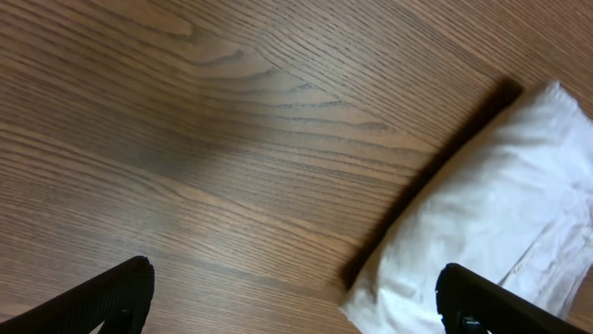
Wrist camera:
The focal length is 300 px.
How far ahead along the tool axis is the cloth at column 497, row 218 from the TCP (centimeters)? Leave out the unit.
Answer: 17.8
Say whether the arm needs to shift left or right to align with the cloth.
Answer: right
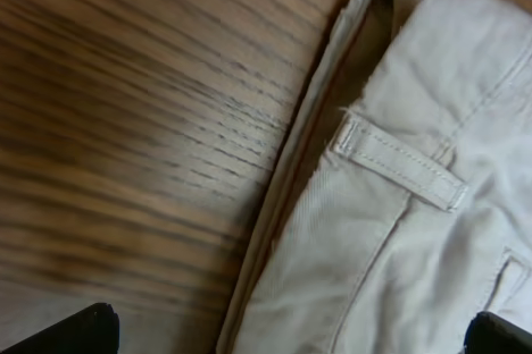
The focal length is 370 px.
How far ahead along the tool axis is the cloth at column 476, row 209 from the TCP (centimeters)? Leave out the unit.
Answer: 5.8
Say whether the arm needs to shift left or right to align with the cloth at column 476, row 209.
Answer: right
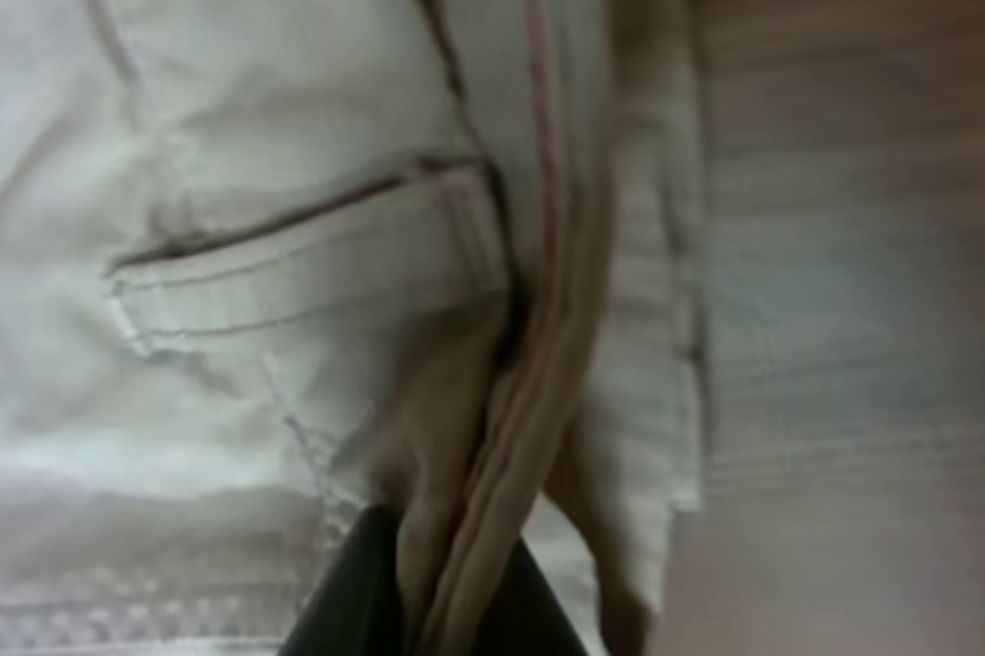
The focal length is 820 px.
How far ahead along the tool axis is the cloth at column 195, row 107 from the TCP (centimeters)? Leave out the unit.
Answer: 5.1
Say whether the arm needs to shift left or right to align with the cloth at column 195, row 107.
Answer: left
